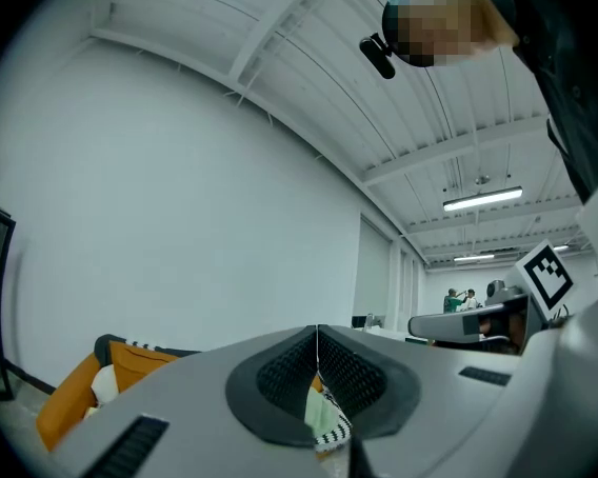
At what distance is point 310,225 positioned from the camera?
1.580 m

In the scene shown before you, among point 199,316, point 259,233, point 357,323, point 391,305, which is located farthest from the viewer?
point 391,305

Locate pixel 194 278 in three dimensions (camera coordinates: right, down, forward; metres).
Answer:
(-0.671, 0.243, 0.911)

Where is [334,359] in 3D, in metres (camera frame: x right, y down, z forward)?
(0.020, 0.073, 0.079)

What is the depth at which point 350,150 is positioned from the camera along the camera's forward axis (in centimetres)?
177.1

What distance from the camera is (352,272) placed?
189.1cm

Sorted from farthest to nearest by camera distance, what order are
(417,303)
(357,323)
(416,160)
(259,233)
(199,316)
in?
1. (417,303)
2. (357,323)
3. (416,160)
4. (259,233)
5. (199,316)

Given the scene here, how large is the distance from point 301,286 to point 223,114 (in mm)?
1718

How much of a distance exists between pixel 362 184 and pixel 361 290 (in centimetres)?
155.6

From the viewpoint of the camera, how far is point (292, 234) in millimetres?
1432

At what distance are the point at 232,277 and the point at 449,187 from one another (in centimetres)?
298.1

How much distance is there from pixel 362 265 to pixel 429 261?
3817mm

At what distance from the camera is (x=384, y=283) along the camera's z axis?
9.168 ft

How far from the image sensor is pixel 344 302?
1715 mm

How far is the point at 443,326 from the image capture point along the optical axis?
0.326ft

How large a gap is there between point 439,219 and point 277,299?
3386 mm

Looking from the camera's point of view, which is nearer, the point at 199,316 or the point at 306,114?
the point at 199,316

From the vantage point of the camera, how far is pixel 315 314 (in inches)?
56.44

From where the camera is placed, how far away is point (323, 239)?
5.461ft

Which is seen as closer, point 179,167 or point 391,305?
point 179,167

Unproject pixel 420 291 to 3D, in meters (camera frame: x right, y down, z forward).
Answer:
(3.690, 1.573, 3.894)

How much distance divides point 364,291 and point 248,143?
2453mm

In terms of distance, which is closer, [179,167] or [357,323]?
[179,167]
